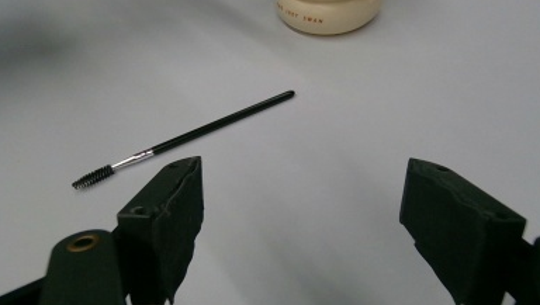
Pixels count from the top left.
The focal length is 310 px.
1. Please give distance of the surface at (398, 193) from the surface at (447, 304).
approximately 6.2 cm
2. How far does the camera sit from the surface at (276, 274)?
approximately 16.3 cm
3. How much farther from the camera is the surface at (314, 144) than the surface at (398, 193)?
approximately 2.9 cm
4. How far into the scene is the surface at (491, 103), counting from the camera?
approximately 21.4 cm
5. Checking: how far is the surface at (447, 304) from my camera right now?
approximately 14.5 cm
